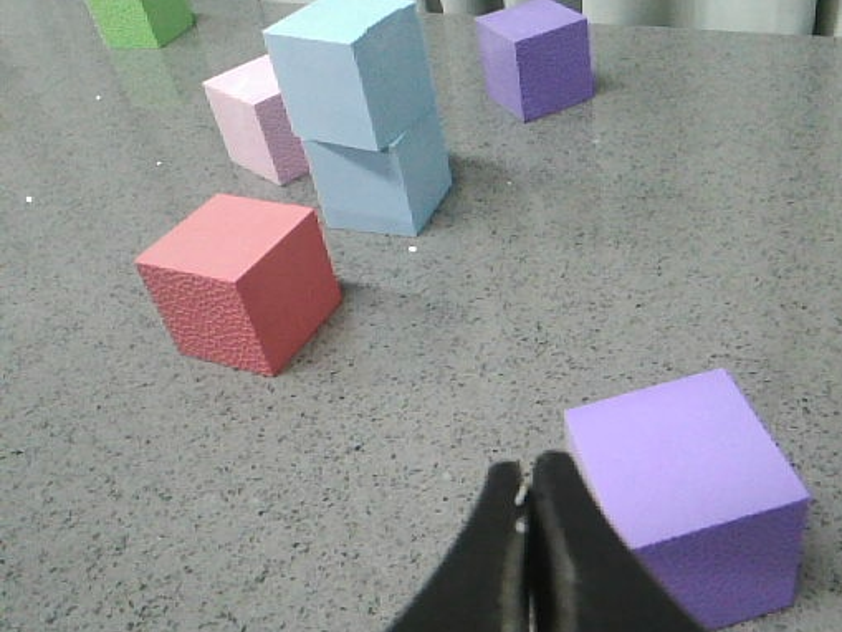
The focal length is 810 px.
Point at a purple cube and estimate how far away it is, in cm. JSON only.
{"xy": [687, 487], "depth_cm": 25.4}
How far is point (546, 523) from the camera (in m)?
0.09
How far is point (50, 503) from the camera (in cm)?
35.4
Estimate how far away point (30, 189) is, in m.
0.58
